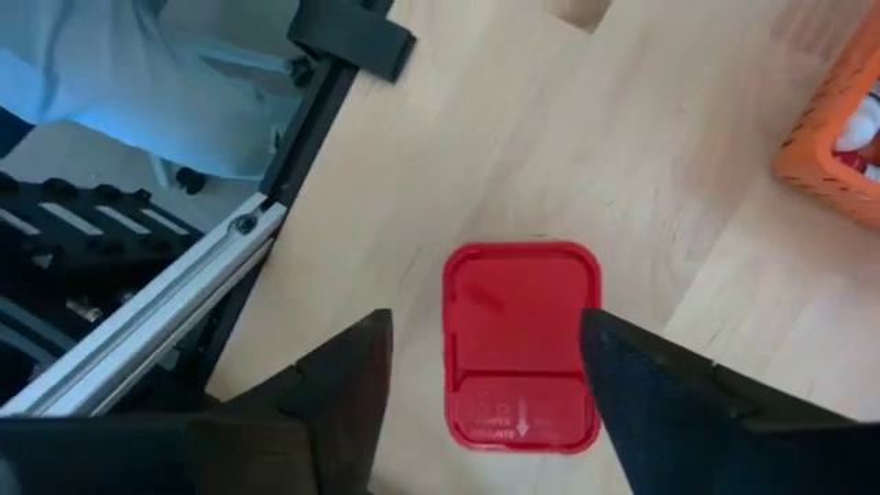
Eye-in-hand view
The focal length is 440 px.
Where is the red-lidded tin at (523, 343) vertically relative to where my hand is pointing, in the wrist camera image? In inches, please. Answer in JSON. Positive means up. -> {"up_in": -0.6}
How big is the sideways gap from the hand to the red-lidded tin, and which way? In inches, please. Answer in JSON. Positive means right. -> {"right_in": 0.5}
Determine the axial distance between the fingertips and the red-lidded tin. In inches, please. Answer in JSON. -> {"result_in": 0.7}
